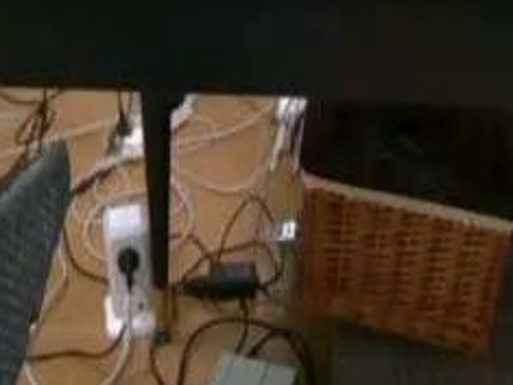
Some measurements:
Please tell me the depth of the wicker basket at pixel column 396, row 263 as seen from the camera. 1.026 metres
